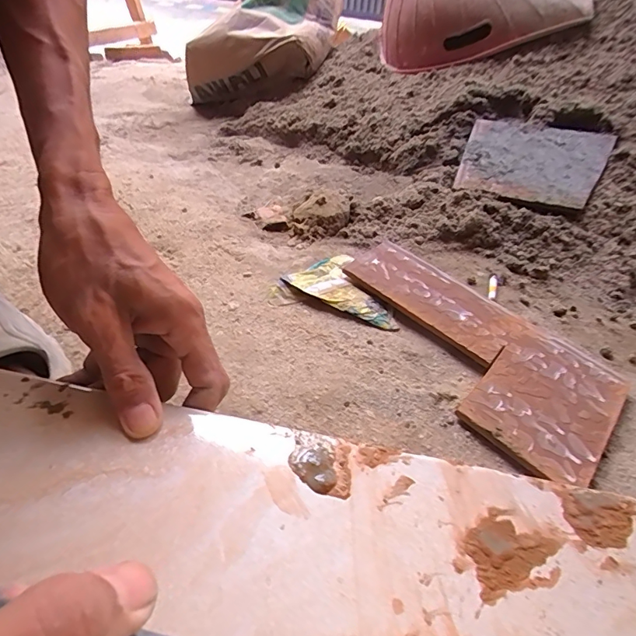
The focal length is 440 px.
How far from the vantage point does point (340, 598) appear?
0.196 meters

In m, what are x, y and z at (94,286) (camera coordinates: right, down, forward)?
(-0.122, -0.017, 0.238)

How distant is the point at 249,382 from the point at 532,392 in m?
0.259

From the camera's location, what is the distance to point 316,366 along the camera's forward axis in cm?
41.0

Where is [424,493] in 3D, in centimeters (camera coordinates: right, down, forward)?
(5.7, 9.5, 23.5)

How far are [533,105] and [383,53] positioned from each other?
14.95 inches

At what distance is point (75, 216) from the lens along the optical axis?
0.240 meters

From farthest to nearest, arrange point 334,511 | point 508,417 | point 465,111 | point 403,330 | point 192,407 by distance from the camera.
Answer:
1. point 465,111
2. point 403,330
3. point 508,417
4. point 192,407
5. point 334,511

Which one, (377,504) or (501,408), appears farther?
(501,408)

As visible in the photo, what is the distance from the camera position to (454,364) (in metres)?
0.439

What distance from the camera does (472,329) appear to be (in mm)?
455

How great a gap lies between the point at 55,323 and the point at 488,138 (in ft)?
2.201

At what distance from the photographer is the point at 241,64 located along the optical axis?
38.51 inches

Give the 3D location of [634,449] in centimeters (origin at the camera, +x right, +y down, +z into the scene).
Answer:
(28.4, 11.8, 39.1)

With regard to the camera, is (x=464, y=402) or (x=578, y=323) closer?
(x=464, y=402)

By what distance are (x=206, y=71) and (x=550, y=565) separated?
111.9 centimetres

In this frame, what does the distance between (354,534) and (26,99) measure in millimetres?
326

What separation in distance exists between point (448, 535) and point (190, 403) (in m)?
0.162

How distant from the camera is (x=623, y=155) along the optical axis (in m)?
0.642

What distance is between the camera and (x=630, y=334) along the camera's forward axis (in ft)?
1.641

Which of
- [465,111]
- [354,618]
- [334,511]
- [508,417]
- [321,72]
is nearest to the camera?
[354,618]

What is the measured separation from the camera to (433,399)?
0.397 metres

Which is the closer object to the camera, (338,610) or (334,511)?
(338,610)
